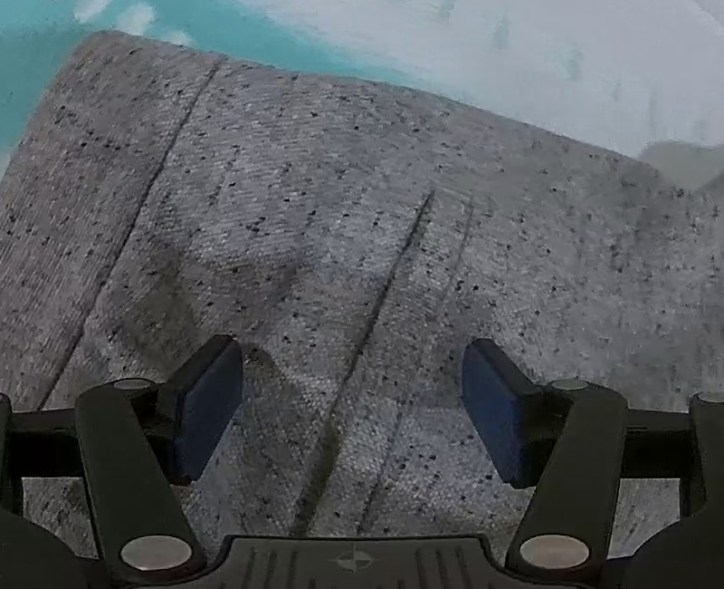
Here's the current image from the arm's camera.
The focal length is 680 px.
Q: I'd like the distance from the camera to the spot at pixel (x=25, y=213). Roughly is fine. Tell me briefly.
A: Estimated at 15 cm.
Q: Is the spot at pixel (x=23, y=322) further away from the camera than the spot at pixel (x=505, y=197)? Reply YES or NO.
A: NO
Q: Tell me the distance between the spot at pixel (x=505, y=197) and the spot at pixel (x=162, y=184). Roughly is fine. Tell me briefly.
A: They're about 9 cm apart.
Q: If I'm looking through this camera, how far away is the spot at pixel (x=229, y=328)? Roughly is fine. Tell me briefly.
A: About 15 cm from the camera.
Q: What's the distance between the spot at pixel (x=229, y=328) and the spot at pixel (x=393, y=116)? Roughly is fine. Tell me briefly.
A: Roughly 7 cm in a straight line.
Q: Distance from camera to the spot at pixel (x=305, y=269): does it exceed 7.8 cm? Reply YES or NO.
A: YES
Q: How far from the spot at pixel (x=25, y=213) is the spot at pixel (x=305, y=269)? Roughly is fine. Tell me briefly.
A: Just about 7 cm.
